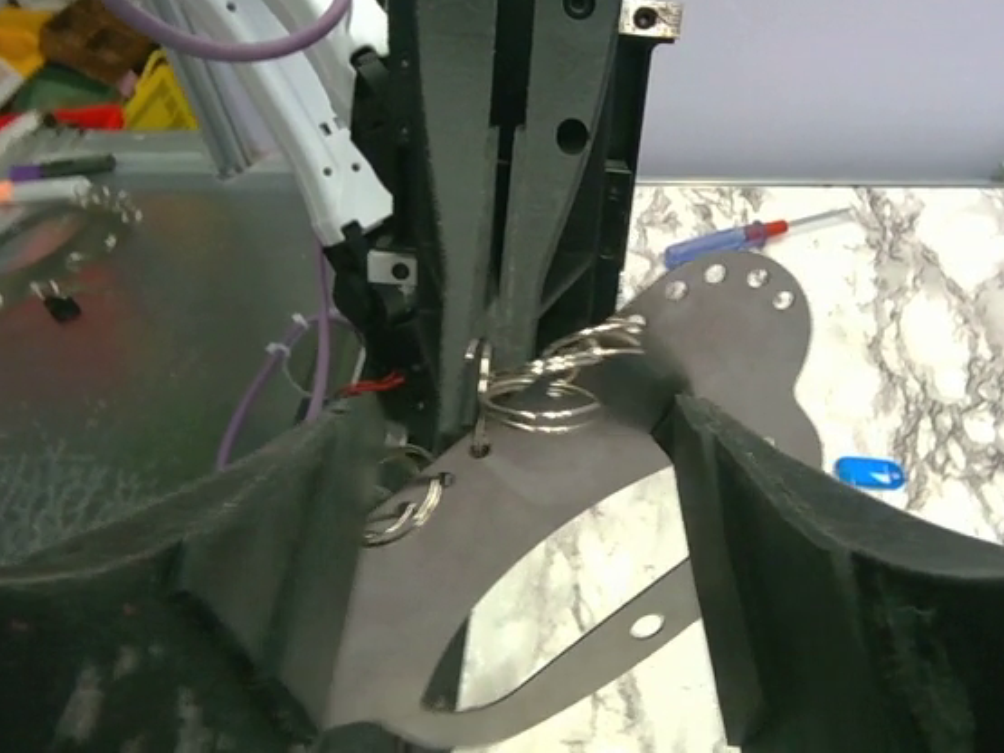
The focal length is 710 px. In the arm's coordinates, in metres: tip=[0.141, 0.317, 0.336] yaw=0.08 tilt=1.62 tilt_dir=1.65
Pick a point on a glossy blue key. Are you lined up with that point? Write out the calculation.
Glossy blue key: pixel (872, 473)
Going straight down, the gripper lands at: (527, 416)
Gap right in the image: about 0.050 m
Gap up in the image: about -0.037 m
Image right, in the arm's axes = (cos(yaw), sin(yaw)) = (cos(0.08), sin(0.08)) = (0.997, 0.080)
Image up, in the arm's axes = (-sin(yaw), cos(yaw)) = (-0.080, 0.997)
Move = gap right * image right + gap up * image up = 0.050 * (0.997, 0.080) + (-0.037) * (-0.080, 0.997) = (0.053, -0.033) m
Target = tip + move = (0.141, 0.317) + (0.053, -0.033) = (0.194, 0.284) m
Length of the move = sqrt(0.053^2 + (-0.033)^2) = 0.062 m
Lined up (within 0.02 m)? 0.062 >= 0.02, so no
